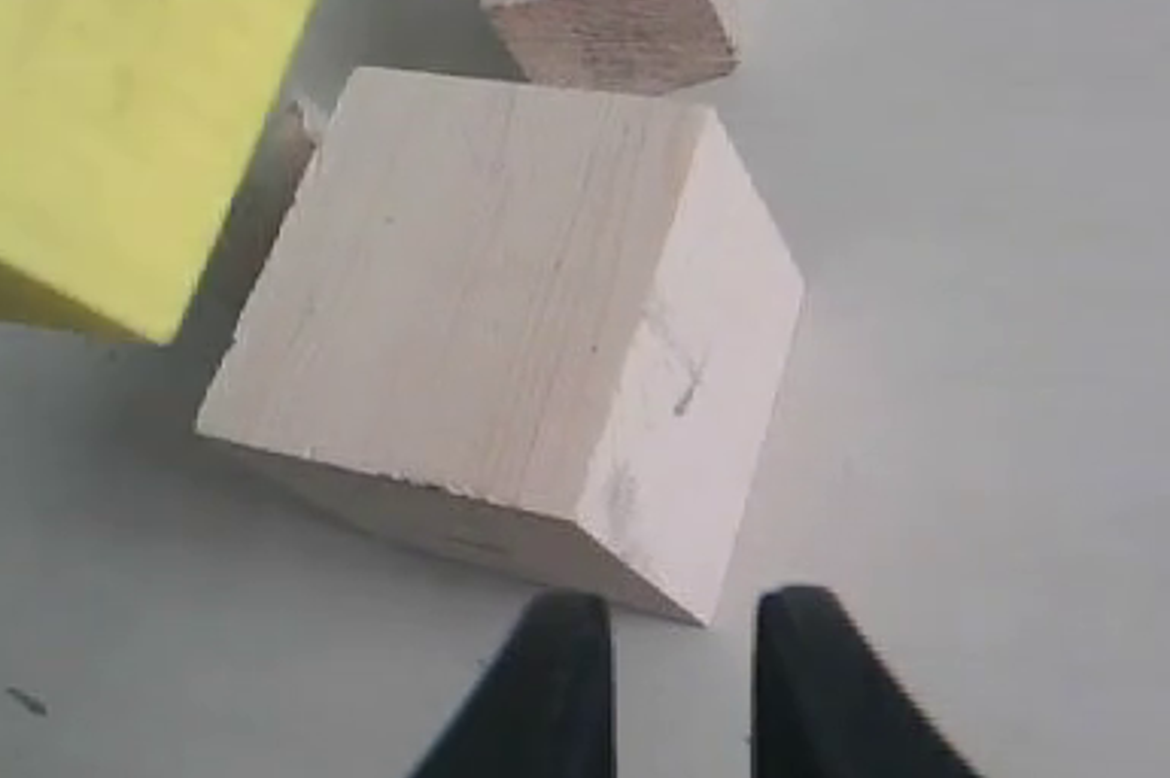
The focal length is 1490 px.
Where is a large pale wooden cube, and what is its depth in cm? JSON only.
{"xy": [509, 351], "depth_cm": 26.3}
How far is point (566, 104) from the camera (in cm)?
28.1
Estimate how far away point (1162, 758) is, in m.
0.276
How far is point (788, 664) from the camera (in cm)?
10.1
